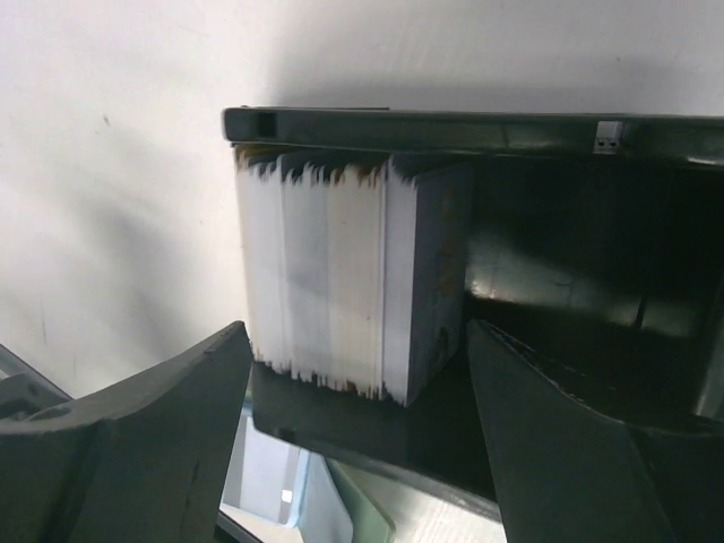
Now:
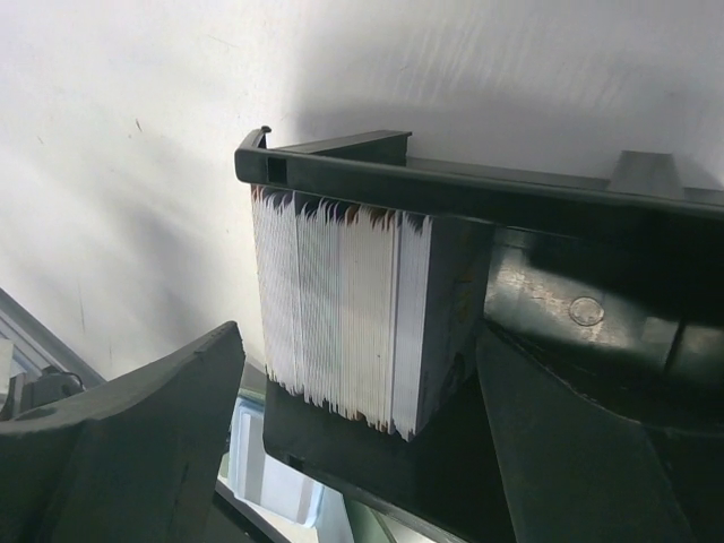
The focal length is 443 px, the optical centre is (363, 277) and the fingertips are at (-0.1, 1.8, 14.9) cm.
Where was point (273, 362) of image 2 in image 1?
[259, 341]
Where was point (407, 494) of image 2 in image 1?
[403, 455]
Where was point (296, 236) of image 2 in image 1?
[282, 203]
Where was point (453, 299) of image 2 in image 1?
[436, 270]
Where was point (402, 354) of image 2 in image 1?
[391, 314]
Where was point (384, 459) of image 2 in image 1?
[376, 424]
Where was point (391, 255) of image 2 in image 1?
[379, 211]
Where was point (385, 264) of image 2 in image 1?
[372, 221]
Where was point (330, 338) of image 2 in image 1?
[317, 305]
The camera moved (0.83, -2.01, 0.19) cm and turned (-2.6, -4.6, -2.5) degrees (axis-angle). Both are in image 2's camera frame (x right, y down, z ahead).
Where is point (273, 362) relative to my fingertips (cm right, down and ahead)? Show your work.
Same point in image 1: (259, 341)
Lens distortion: small
Without the rotation = (259, 341) rotated by (2.6, 4.6, 2.5) degrees = (294, 316)
Parallax in y = 316 − 362 = -46 px
Pixels from centre = 316 − 277 = 39 px
Depth = (focal length × move down − pixels from centre × move ahead) / parallax = (443 × (-2.01) − 39 × 0.19) / (-46) = (-890.43 − 7.41) / (-46) = -897.84 / (-46) = 19.5 cm
Right of the camera = (x − centre x) × depth / focal length = (273 − 363) × 19.5 / 443 = -4.0 cm
Down from the camera = (y − centre y) × depth / focal length = (362 − 277) × 19.5 / 443 = 3.7 cm
Offset = (right, down, depth) − fingertips = (-4.0, 3.7, 19.5) − (-0.1, 1.8, 14.9) = (-3.9, 1.9, 4.6) cm
Between the fingers? no
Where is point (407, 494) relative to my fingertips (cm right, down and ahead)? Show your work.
Same point in image 1: (403, 455)
Lens distortion: small
Without the rotation = (403, 455) rotated by (2.6, 4.6, 2.5) degrees = (431, 436)
Parallax in y = 436 − 494 = -58 px
Pixels from centre = 436 − 277 = 159 px
Depth = (focal length × move down − pixels from centre × move ahead) / parallax = (443 × (-2.01) − 159 × 0.19) / (-58) = (-890.43 − 30.21) / (-58) = -920.64 / (-58) = 15.9 cm
Right of the camera = (x − centre x) × depth / focal length = (407 − 363) × 15.9 / 443 = 1.6 cm
Down from the camera = (y − centre y) × depth / focal length = (494 − 277) × 15.9 / 443 = 7.8 cm
Offset = (right, down, depth) − fingertips = (1.6, 7.8, 15.9) − (-0.1, 1.8, 14.9) = (1.7, 6.0, 1.0) cm
Between the fingers? no
